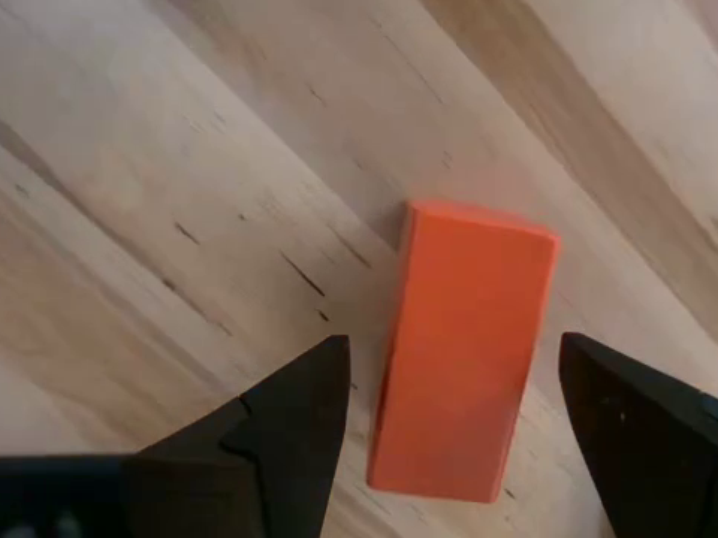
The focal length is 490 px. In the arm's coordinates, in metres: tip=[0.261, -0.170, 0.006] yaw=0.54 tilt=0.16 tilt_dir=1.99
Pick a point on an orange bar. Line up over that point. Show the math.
Orange bar: at (461, 347)
Where the gripper would land: (461, 352)
Gap right in the picture ≈ -0.002 m
Gap up in the picture ≈ 0.007 m
Picture right, in the arm's axes = (cos(yaw), sin(yaw)) = (cos(0.54), sin(0.54)) = (0.858, 0.514)
Picture up, in the arm's axes = (-sin(yaw), cos(yaw)) = (-0.514, 0.858)
Move = gap right × picture right + gap up × picture up = -0.002 × (0.858, 0.514) + 0.007 × (-0.514, 0.858) = (-0.005, 0.005) m
New position = tip + move = (0.261, -0.170) + (-0.005, 0.005) = (0.256, -0.165) m
Distance to move = √((-0.005)² + 0.005²) = 0.007 m
Lined up before the move (within 0.02 m)? 0.007 < 0.02, so yes
